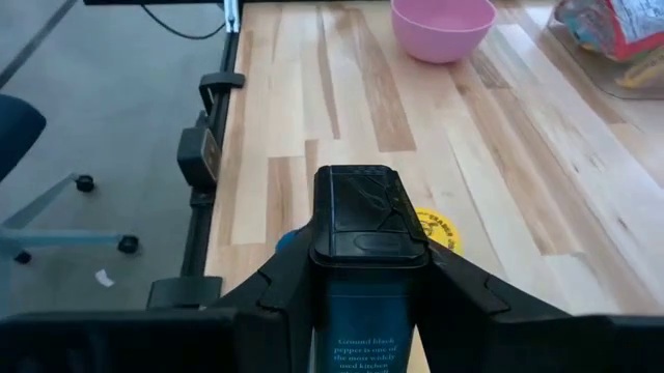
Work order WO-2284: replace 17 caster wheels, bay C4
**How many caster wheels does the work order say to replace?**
The work order says to replace 17 caster wheels.

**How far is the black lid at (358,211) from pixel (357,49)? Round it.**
50 centimetres

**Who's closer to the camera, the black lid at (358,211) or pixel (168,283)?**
The black lid at (358,211)

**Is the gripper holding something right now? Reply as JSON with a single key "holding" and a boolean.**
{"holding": true}

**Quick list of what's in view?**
Pepper container, gripper, bowl, wooden tabletop, wheeled chair base, packaged items

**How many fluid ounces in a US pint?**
16 fluid ounces

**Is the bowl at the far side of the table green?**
No, the bowl is pink.

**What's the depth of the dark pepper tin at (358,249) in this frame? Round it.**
8 centimetres

